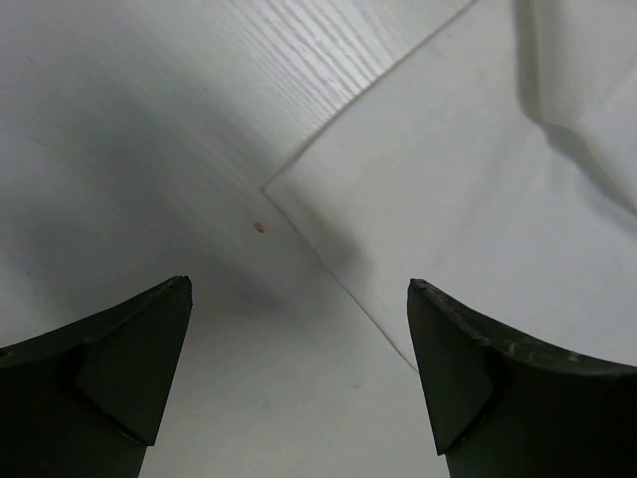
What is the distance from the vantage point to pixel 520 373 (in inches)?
2.64

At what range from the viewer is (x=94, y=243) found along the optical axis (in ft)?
0.535

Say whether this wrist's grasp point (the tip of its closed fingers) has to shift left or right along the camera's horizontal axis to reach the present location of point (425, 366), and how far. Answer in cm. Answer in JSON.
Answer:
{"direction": "right", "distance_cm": 4.2}

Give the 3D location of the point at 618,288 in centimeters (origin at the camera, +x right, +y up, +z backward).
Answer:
(18.0, -2.7, -22.6)

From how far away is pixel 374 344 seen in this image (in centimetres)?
21.0

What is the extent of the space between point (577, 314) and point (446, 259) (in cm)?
10.0

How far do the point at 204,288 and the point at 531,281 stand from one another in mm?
173

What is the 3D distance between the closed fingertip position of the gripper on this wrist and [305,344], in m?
0.063

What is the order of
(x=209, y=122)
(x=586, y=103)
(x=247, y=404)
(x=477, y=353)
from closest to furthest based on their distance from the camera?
1. (x=477, y=353)
2. (x=209, y=122)
3. (x=586, y=103)
4. (x=247, y=404)

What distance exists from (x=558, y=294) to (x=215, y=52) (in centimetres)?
21.6

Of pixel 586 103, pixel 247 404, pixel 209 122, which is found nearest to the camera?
pixel 209 122

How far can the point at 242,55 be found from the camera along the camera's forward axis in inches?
5.77

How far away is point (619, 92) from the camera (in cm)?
17.8

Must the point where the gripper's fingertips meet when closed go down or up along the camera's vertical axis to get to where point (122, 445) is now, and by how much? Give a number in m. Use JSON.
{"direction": "down", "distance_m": 0.035}

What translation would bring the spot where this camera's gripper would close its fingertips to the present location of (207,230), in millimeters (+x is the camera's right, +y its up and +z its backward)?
(-40, 22, -20)

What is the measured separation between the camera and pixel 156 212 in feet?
0.535

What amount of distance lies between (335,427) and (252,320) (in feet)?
0.299

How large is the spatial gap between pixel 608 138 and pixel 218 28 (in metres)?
0.185

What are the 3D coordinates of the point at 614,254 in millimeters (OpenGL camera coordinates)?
(170, -7, -216)

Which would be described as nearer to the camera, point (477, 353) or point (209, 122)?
point (477, 353)

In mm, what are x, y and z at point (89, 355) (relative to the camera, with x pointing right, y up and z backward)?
(-48, -24, -84)

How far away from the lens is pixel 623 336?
0.241m

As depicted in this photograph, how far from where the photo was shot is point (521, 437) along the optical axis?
6.8cm

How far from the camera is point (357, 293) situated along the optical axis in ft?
0.641

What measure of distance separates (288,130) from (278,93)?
15 mm

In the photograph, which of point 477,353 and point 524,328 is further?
point 524,328
